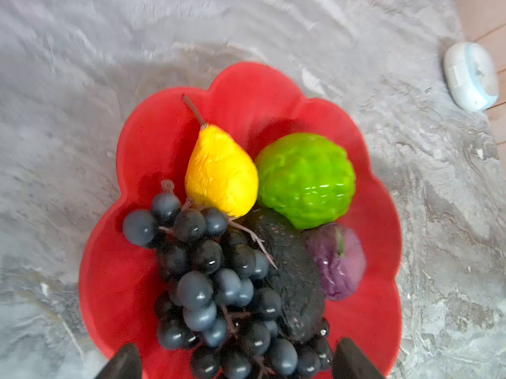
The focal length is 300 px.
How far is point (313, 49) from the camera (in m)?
0.341
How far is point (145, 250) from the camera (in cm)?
19.6
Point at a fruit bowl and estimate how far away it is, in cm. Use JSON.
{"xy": [255, 103], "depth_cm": 24.0}
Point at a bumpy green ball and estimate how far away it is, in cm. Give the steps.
Pixel: (306, 172)
Edge pixels: (301, 133), (310, 227)
Apparent span = √((310 - 301)² + (227 - 133)²) = 94 px
True span ≈ 6.6 cm
Distance from the camera = focal length · true span / apparent span = 300 · 6.6 / 94 = 21.1 cm
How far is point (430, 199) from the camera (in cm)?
39.7
